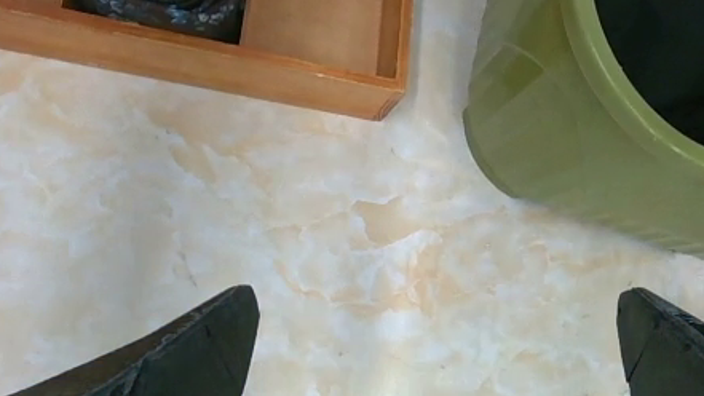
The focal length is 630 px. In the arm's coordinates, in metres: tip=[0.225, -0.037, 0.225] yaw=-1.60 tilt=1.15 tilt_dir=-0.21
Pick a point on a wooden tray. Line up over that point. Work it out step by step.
Wooden tray: pixel (328, 15)
Going straight down, the gripper lands at: (304, 347)
Gap right in the picture ≈ 0.002 m
Gap up in the picture ≈ 0.201 m
Picture right, in the arm's axes = (cos(yaw), sin(yaw)) = (cos(-1.60), sin(-1.60)) = (-0.029, -1.000)
Picture up, in the arm's axes = (-sin(yaw), cos(yaw)) = (1.000, -0.029)
Move = gap right × picture right + gap up × picture up = 0.002 × (-0.029, -1.000) + 0.201 × (1.000, -0.029) = (0.201, -0.008) m
Goal = tip + move = (0.225, -0.037) + (0.201, -0.008) = (0.426, -0.045) m
Length of the move = √(0.201² + (-0.008)²) = 0.201 m
Lined up already (within 0.02 m)? 0.201 ≥ 0.02, so no
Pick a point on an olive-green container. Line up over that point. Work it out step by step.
Olive-green container: pixel (562, 131)
Going straight down, the gripper lands at: (304, 347)
Gap right in the picture ≈ 0.100 m
Gap up in the picture ≈ 0.097 m
Picture right, in the arm's axes = (cos(yaw), sin(yaw)) = (cos(-1.60), sin(-1.60)) = (-0.029, -1.000)
Picture up, in the arm's axes = (-sin(yaw), cos(yaw)) = (1.000, -0.029)
Move = gap right × picture right + gap up × picture up = 0.100 × (-0.029, -1.000) + 0.097 × (1.000, -0.029) = (0.094, -0.103) m
Goal = tip + move = (0.225, -0.037) + (0.094, -0.103) = (0.319, -0.140) m
Length of the move = √(0.094² + (-0.103)²) = 0.139 m
Lined up already (within 0.02 m)? 0.139 ≥ 0.02, so no
